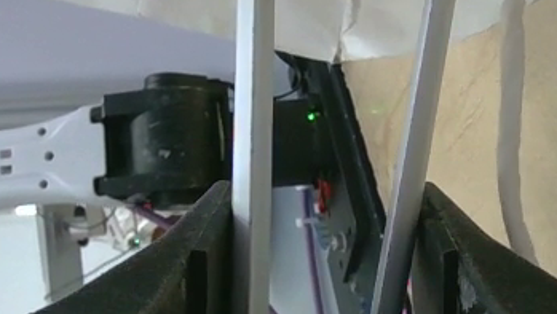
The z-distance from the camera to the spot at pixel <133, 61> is 82 cm.
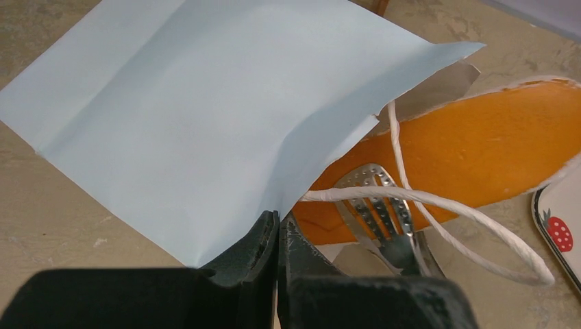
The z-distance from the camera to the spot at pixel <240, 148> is 20 cm.
